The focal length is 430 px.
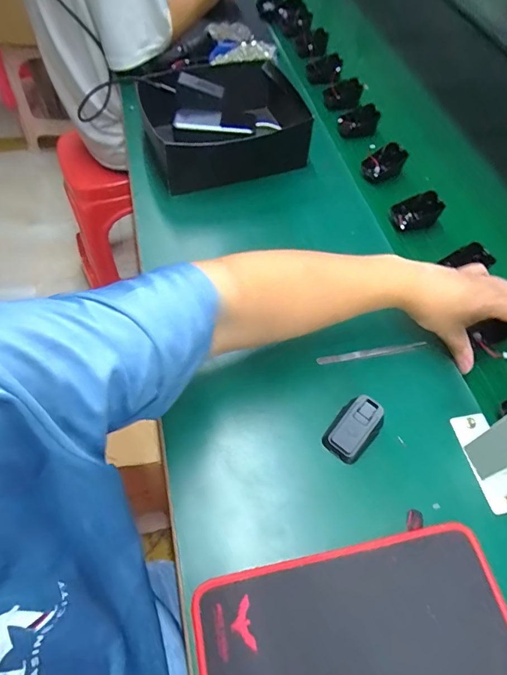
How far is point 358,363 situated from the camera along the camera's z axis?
0.504m

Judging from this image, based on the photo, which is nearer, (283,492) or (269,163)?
(283,492)

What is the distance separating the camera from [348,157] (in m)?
0.685

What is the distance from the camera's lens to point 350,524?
419 millimetres

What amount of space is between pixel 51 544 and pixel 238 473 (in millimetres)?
208

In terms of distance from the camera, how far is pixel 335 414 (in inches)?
18.62

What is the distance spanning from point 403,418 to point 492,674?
0.738 ft

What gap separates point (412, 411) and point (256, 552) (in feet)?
0.736

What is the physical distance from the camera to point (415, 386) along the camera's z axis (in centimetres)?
48.4

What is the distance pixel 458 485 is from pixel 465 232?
16.20 inches

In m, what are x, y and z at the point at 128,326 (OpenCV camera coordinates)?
(-0.088, -0.008, 0.301)

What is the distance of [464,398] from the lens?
484mm

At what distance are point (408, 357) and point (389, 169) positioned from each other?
1.095ft

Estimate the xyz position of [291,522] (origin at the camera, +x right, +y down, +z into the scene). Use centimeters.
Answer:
(3.7, 18.0, 41.4)

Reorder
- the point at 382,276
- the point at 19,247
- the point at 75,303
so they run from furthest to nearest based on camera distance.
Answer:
the point at 19,247 > the point at 382,276 > the point at 75,303

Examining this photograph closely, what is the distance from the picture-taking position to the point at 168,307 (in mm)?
337

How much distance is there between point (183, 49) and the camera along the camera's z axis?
32.49 inches

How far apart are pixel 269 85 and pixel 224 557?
28.22 inches

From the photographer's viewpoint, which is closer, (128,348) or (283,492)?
(128,348)

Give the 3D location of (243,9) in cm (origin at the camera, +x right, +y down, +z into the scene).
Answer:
(-2.2, -69.6, 90.4)

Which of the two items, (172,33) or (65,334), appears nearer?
(65,334)

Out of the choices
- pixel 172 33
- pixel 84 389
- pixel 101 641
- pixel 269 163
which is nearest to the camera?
pixel 84 389

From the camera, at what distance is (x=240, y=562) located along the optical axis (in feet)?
1.287
